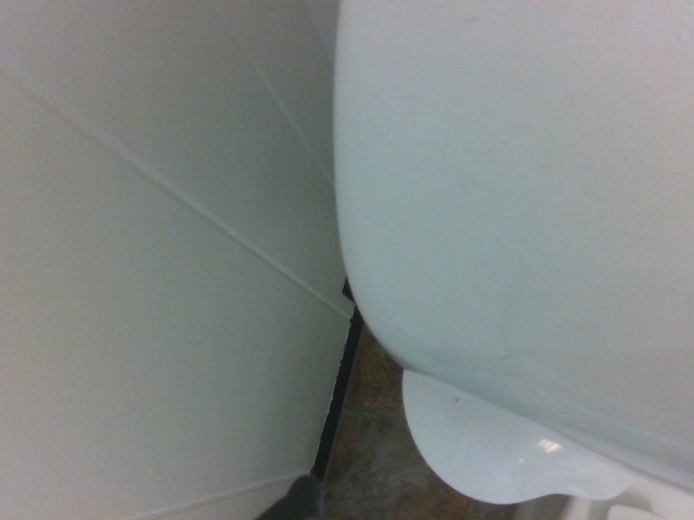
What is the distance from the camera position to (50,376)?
33.2 centimetres

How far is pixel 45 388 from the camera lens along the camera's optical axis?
33.0 cm

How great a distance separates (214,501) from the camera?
53.7 centimetres

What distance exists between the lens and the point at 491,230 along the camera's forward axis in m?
0.150

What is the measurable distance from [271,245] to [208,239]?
0.335 ft

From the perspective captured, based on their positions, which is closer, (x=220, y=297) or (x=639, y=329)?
(x=639, y=329)

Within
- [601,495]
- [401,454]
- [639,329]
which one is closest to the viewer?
[639,329]

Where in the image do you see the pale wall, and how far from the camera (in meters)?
(152,303), 0.404 meters

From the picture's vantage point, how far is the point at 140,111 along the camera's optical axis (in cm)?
36.1

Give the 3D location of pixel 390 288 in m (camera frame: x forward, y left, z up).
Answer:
(0.161, -0.011, -0.007)

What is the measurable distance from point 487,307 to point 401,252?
0.024 meters

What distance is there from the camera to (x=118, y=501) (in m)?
0.407

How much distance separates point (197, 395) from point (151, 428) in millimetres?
56

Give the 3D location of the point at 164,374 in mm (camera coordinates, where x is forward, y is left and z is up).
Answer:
(431, 119, -74)

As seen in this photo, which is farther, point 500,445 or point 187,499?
point 187,499

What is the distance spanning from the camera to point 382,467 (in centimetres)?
87.9

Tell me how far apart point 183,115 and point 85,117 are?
0.083 m

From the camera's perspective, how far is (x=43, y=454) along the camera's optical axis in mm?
339
